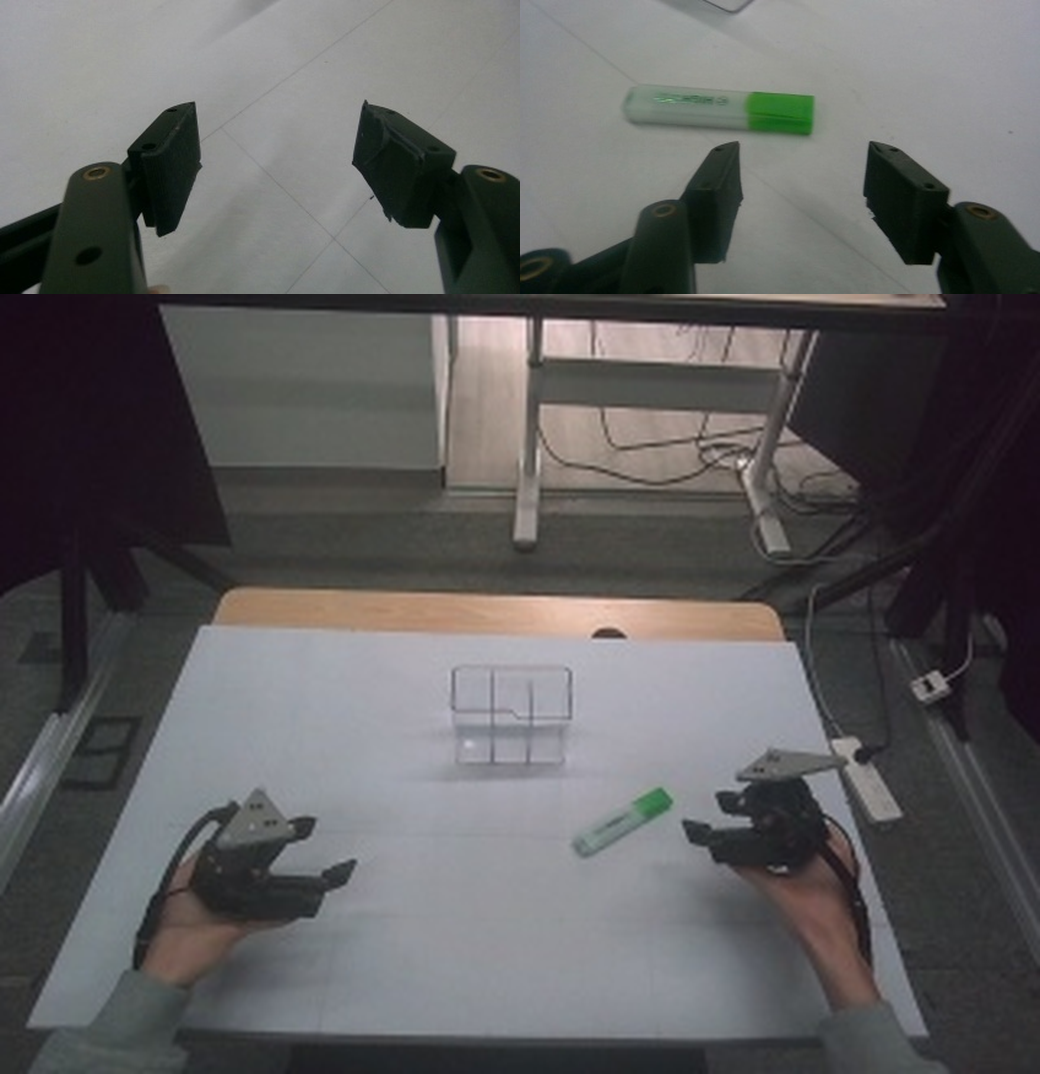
Tell me the distance from the viewpoint to the highlighter near (720, 112). [mm] Answer in JSON.
Answer: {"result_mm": 162}
Roughly how far is the highlighter near (720, 112) from pixel (927, 254) in the actual scene? [mm] Answer in JSON.
Answer: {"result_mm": 128}
depth check: pixel (765, 232) vs pixel (685, 88), which is farther
Answer in JSON.
Answer: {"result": "pixel (685, 88)"}
Please tell me the depth of pixel (927, 254) as seen from the camera. [mm] Answer in JSON.
Answer: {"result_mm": 74}
